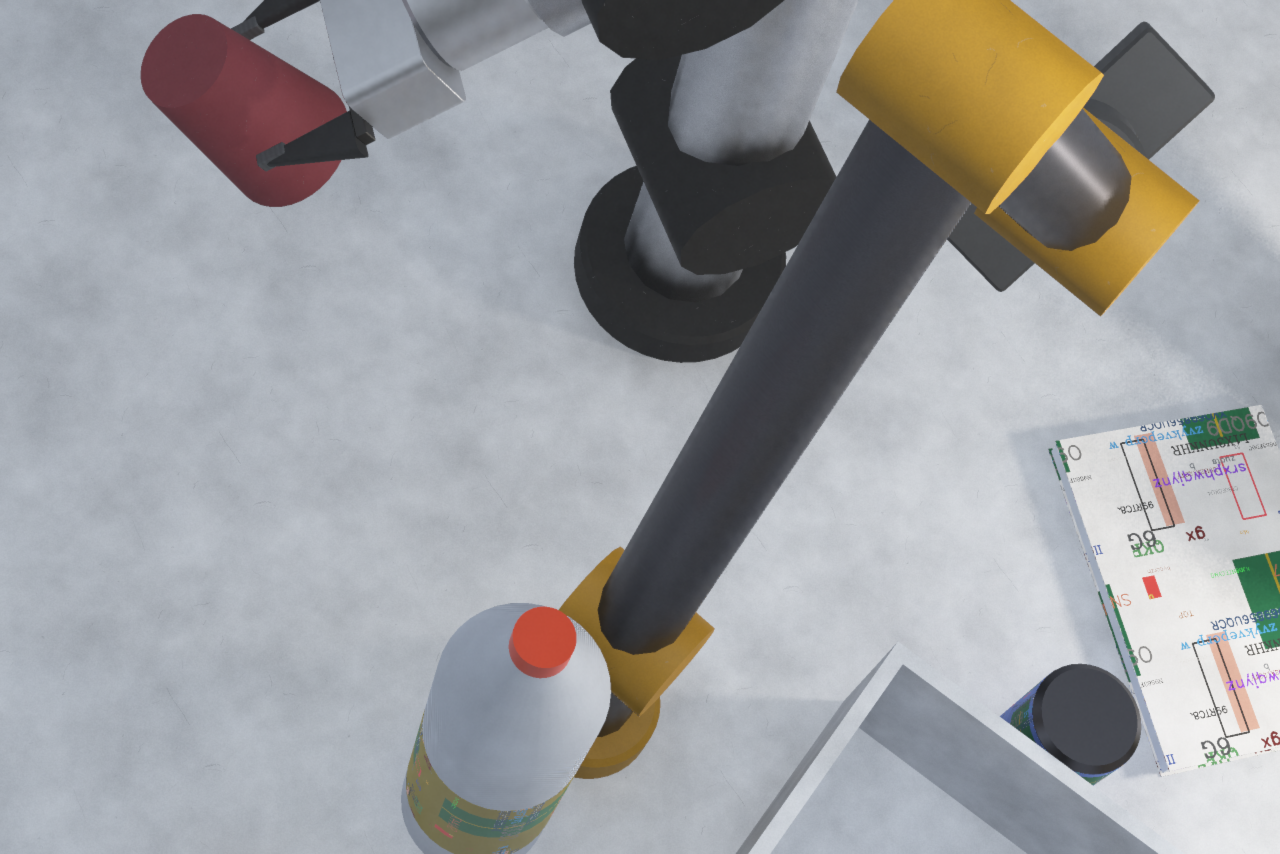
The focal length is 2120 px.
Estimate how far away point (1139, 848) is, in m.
1.206
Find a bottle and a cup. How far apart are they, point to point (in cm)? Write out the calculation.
Bottle: pixel (503, 730), depth: about 101.9 cm
Cup: pixel (238, 105), depth: about 99.8 cm
Gap across the image: about 32.2 cm
Depth gap = 101.9 - 99.8 = 2.1 cm
Total distance = sqrt(gap across the image^2 + depth gap^2) = sqrt(32.2^2 + 2.1^2) = 32.3 cm
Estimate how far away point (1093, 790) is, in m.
1.205
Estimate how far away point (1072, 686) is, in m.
1.227
